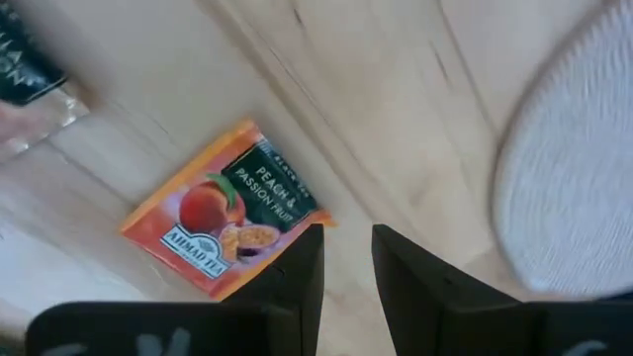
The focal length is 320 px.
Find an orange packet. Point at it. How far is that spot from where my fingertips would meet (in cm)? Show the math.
Where the fingertips would meet: at (349, 235), depth ≈ 10.9 cm
Orange packet: at (233, 208), depth ≈ 14.0 cm
Ahead = object depth - fingertip depth = 14.0 - 10.9 = 3.1 cm
Right of the fingertips ≈ -4.7 cm
Down from the fingertips ≈ -0.6 cm
Total distance = √(ahead² + right² + down²) = √(3.1² + (-4.7)² + (-0.6)²) = 5.7 cm
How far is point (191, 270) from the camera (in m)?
0.150
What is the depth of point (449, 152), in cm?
15.4
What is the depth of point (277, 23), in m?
0.117
